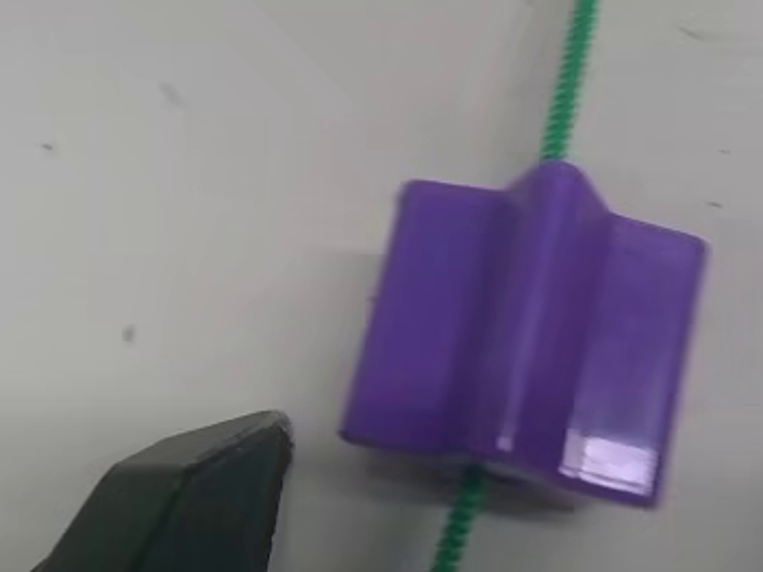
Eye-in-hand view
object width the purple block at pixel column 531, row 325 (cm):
3.3
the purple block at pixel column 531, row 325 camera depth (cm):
8.2
